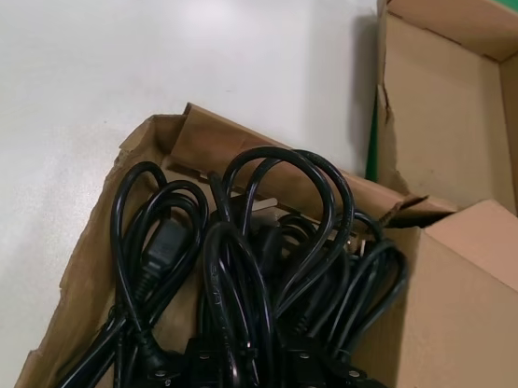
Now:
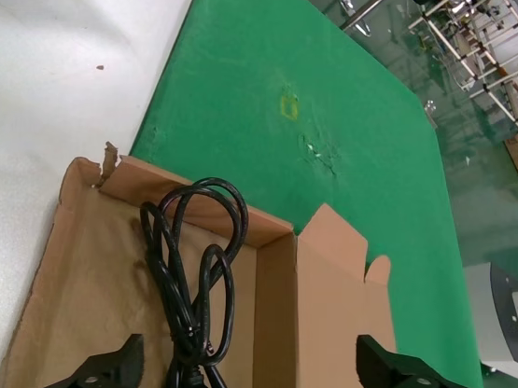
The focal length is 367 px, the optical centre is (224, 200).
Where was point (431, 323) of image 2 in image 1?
out of view
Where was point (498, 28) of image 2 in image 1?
out of view
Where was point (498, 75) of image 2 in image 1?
out of view
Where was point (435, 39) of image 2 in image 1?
out of view
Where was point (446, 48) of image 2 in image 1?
out of view
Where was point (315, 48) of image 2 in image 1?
out of view
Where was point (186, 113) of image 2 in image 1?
out of view
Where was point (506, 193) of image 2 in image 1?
out of view
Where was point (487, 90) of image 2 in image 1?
out of view
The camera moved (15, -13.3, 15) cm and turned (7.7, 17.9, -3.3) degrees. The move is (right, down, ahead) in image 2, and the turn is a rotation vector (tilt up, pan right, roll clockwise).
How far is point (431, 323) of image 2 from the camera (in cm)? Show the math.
In image 1: out of view, so can't triangulate
Depth by eye ≈ 52.0 cm
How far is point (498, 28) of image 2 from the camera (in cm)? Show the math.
In image 1: out of view, so can't triangulate
Depth by eye ≈ 373.1 cm
